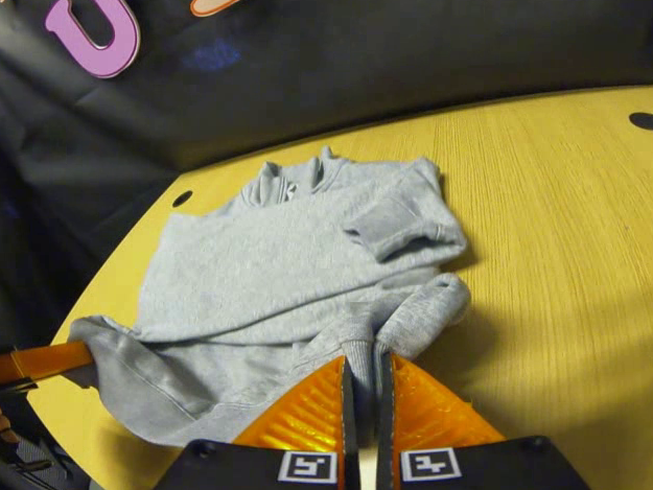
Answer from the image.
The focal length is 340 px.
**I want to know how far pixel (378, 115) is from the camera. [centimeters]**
It's about 54.0 centimeters away.

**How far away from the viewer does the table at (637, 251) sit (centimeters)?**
19.1 centimeters or so.

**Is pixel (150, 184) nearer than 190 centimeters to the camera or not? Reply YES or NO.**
YES

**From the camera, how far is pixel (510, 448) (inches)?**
Pixel (510, 448) sits about 2.4 inches away.

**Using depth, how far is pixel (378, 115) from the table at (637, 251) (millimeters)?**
roughly 472 millimeters

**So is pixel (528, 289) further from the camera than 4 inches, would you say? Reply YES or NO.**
YES

